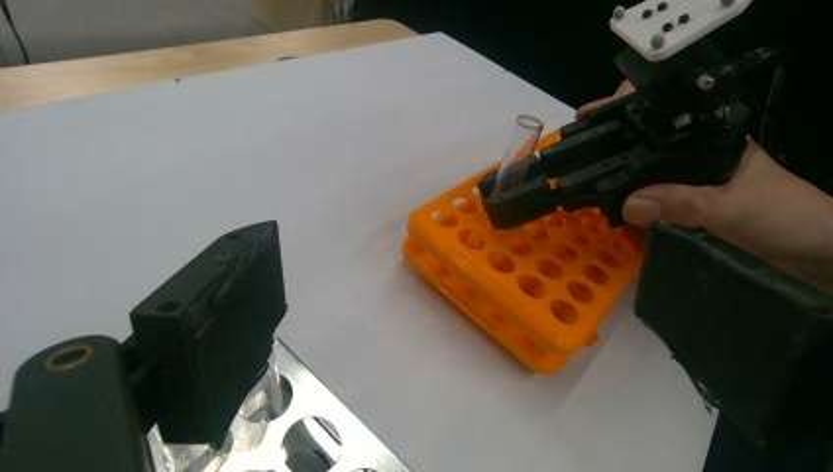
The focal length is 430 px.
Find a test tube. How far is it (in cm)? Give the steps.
Location: (519, 154)
Opposite edges: (508, 188), (532, 117)
Span in pixels = √((532 - 508)² + (188 - 117)²) = 75 px
Physical span ≈ 4.1 cm
Depth = focal length · physical span / span in pixels = 430 · 4.1 / 75 = 23.5 cm
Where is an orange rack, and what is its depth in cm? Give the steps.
Location: (537, 278)
Opposite edges: (423, 206), (606, 314)
Span in pixels = √((606 - 423)² + (314 - 206)²) = 212 px
Physical span ≈ 12.6 cm
Depth = focal length · physical span / span in pixels = 430 · 12.6 / 212 = 25.6 cm
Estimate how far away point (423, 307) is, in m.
0.278
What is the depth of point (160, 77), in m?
0.423
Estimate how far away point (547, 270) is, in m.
0.267
